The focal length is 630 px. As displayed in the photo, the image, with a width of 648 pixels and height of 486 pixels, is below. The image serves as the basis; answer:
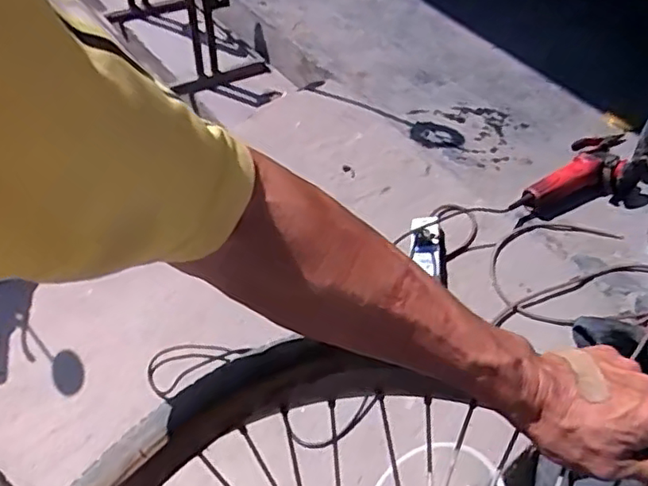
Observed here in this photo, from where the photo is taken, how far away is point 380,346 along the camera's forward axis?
42.0 cm

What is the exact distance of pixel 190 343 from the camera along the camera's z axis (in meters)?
1.325

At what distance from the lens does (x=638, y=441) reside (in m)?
0.409

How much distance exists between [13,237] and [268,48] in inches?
65.36

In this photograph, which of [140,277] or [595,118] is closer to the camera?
[140,277]

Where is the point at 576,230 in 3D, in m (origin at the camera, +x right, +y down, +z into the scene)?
(0.544, -0.026, 1.348)

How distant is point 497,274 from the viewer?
1279mm

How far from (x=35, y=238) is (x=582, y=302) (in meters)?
1.153

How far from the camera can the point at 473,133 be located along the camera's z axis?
1569 millimetres

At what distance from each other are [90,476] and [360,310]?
0.664 feet

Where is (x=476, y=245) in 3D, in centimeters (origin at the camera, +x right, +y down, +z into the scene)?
(33.5, 0.6, 138.1)

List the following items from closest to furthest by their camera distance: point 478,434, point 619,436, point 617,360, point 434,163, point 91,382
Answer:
point 619,436 < point 617,360 < point 478,434 < point 91,382 < point 434,163

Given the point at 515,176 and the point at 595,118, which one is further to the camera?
the point at 595,118

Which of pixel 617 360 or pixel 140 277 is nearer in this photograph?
pixel 617 360

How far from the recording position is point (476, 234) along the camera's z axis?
4.500 feet

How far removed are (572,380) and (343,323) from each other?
0.549 ft

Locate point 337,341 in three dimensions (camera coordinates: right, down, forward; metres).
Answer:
(0.009, 0.066, 0.424)

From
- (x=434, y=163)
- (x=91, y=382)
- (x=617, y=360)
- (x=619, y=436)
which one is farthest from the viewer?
(x=434, y=163)

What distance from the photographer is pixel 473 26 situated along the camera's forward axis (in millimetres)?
2038

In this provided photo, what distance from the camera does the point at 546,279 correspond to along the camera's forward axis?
4.165 feet

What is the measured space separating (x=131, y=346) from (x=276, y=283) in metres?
1.073

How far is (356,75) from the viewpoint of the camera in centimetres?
165.8

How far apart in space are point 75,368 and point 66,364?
0.023 m
